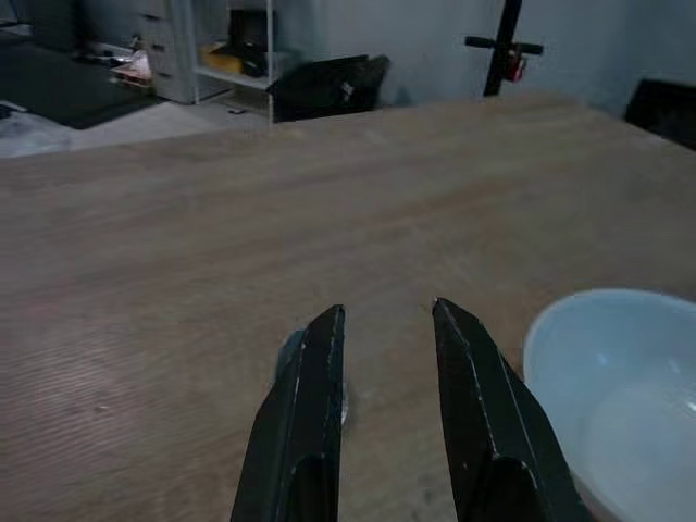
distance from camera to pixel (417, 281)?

Approximately 313 mm.

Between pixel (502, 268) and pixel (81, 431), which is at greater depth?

Pixel (502, 268) is farther.

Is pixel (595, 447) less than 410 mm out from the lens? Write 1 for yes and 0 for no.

1

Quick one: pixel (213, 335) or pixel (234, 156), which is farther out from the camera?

It's pixel (234, 156).

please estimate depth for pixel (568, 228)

About 380 mm.

